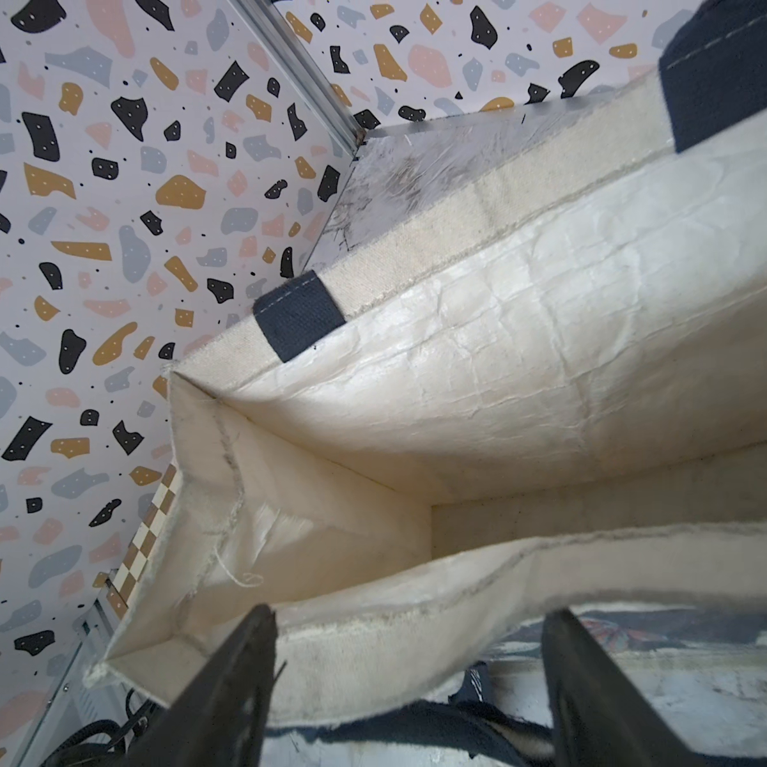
By how much, and which way, is the canvas bag @ x=687, y=289 off to the side of the gripper?
[A] 114 mm left
[B] 114 mm right
=> [B] 114 mm right
Estimate how much forward motion is left before the fingertips come level with the canvas bag @ x=687, y=289.
[A] 114 mm
[B] 214 mm
=> [A] 114 mm
To get the canvas bag @ x=687, y=289 straight ahead of the gripper, up or down in its camera view?
[A] up
[B] down
=> [A] up
